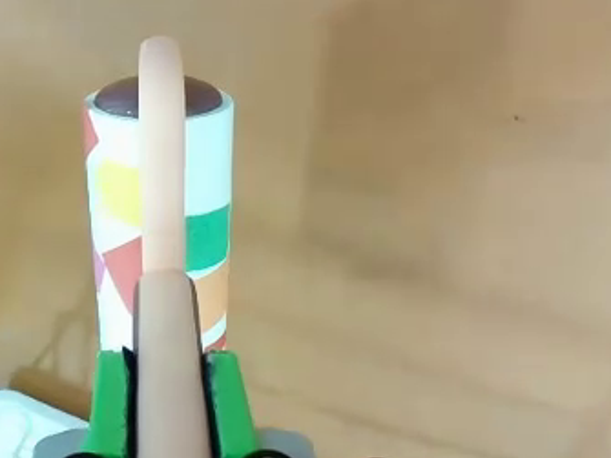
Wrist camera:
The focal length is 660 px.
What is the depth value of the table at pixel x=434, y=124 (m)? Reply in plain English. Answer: Roughly 0.277 meters from the viewpoint.
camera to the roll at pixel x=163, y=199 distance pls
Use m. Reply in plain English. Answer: The depth is 0.161 meters.
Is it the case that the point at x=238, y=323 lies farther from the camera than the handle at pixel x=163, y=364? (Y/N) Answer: Y
